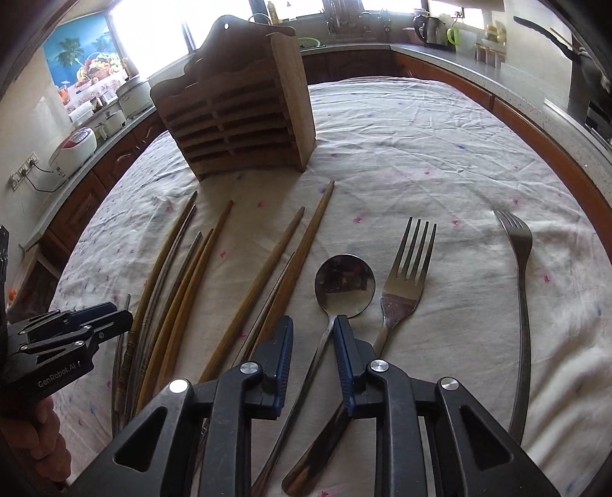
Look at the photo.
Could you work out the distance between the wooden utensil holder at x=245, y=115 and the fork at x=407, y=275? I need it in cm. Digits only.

19

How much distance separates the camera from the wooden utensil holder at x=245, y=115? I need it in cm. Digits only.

18

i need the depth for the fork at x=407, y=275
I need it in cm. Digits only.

14

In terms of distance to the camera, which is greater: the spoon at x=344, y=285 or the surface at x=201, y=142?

surface at x=201, y=142

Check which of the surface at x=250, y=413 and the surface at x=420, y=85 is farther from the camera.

surface at x=420, y=85

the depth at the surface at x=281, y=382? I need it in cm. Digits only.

8

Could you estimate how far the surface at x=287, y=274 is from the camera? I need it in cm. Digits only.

15

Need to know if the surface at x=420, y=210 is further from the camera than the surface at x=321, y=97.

no

